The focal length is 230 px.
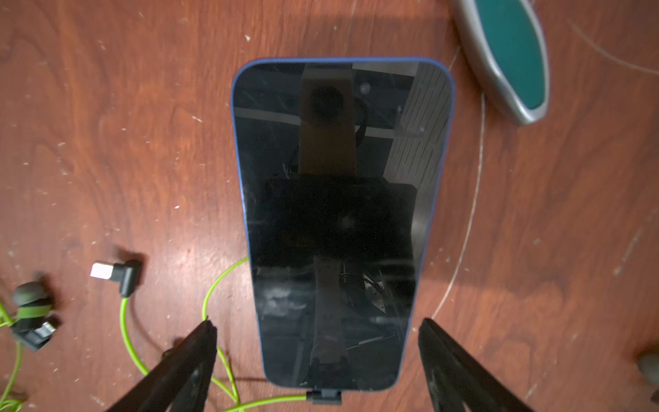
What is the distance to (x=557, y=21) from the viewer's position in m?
0.086

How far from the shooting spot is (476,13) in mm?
80

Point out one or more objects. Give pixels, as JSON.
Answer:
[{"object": "blue-rimmed phone", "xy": [338, 178]}]

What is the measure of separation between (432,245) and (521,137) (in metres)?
0.055

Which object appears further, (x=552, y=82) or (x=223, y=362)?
(x=223, y=362)

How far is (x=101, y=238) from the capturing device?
12.4cm

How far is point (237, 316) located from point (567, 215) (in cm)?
16.4

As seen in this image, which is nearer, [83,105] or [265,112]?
[265,112]

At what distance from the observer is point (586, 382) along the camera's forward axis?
119 millimetres

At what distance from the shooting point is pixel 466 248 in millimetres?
107

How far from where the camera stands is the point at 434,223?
10.6 centimetres

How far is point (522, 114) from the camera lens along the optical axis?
0.083 meters

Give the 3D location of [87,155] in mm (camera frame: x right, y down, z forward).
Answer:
(-114, -21, 114)

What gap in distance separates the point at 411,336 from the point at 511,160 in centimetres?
9.1

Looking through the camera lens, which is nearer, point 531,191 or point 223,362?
point 531,191

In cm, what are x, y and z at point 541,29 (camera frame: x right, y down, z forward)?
(8.4, -6.0, 8.7)

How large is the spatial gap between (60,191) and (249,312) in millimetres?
114

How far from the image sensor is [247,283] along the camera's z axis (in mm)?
122
